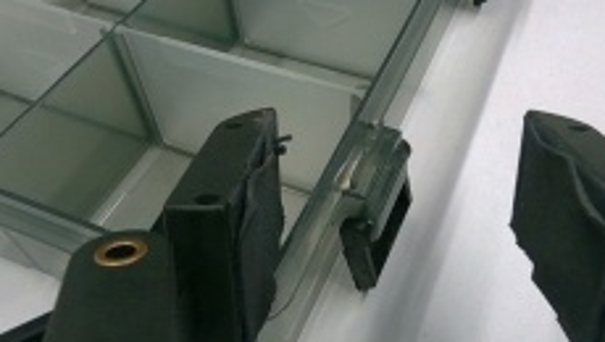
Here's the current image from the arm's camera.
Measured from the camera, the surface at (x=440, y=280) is 13 cm away.
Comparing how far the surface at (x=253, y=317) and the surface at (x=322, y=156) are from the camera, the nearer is the surface at (x=253, y=317).
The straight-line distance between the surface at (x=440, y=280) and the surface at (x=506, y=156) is 5 cm.
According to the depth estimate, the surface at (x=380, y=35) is 17 cm from the camera.
